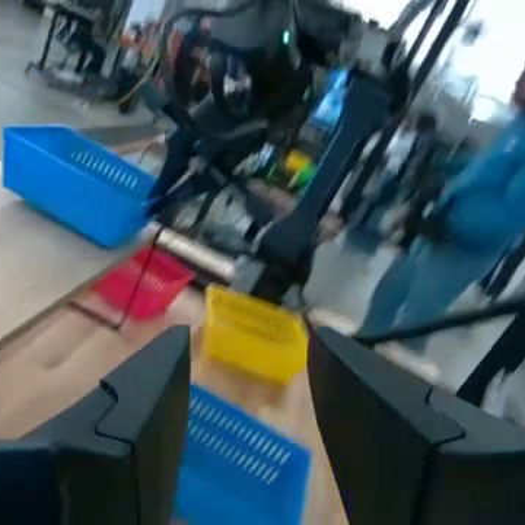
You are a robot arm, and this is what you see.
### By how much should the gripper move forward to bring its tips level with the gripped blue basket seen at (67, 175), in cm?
33.1 centimeters

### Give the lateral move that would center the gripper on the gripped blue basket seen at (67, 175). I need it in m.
left by 0.144 meters

